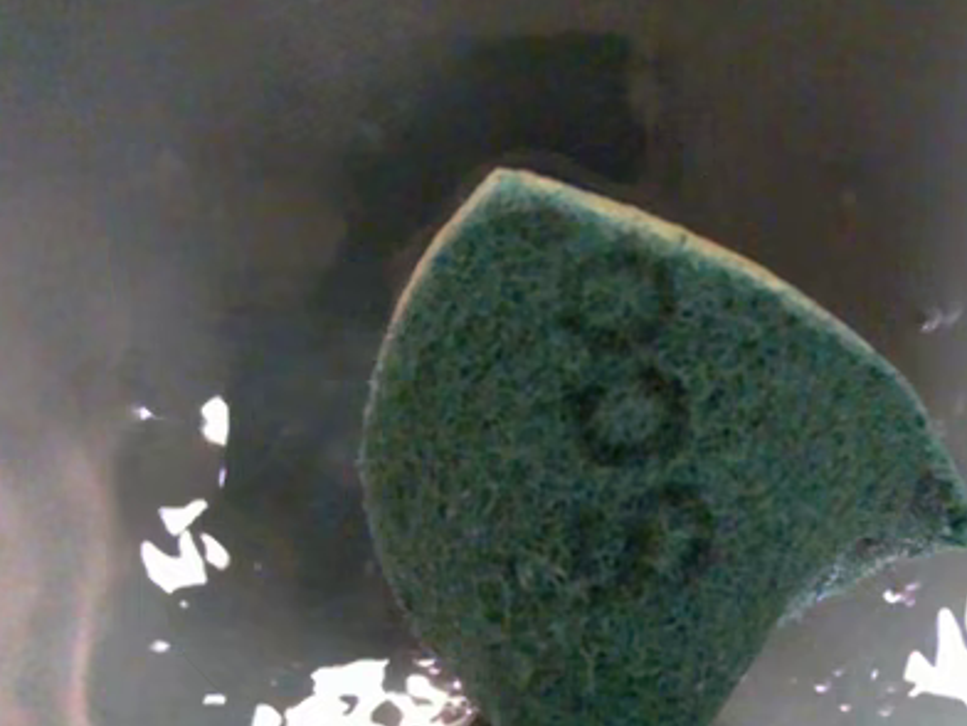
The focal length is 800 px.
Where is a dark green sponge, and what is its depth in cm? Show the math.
Location: (654, 458)
Endpoints: (434, 645), (798, 294)
Apparent size = √((798 − 434)² + (645 − 294)²) = 506 px
Actual size ≈ 4.6 cm
Depth = focal length × actual size ÷ apparent size = 800 × 4.6 ÷ 506 = 7.3 cm
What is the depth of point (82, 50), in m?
0.08
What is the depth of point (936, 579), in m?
0.10
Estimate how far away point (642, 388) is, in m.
0.07
